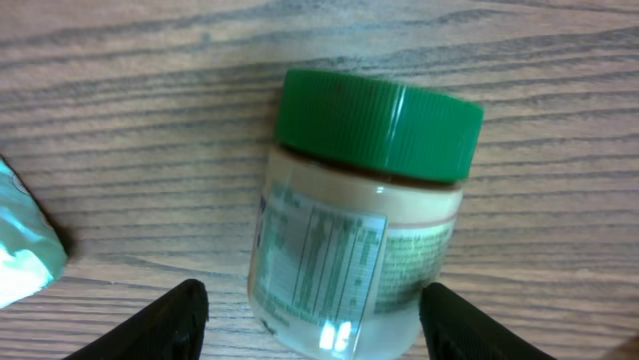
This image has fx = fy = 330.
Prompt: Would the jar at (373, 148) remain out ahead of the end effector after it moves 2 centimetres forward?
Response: no

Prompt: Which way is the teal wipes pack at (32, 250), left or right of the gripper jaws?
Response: left

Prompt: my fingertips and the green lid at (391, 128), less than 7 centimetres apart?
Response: yes

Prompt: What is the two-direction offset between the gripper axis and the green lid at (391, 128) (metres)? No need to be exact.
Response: 0.02 metres right, 0.05 metres up

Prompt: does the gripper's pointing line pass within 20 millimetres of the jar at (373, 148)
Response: no

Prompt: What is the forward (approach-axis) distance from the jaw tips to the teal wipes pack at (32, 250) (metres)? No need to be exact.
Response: about 0.03 metres

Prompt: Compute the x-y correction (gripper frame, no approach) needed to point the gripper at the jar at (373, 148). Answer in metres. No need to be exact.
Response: 0.02 metres right, 0.04 metres up

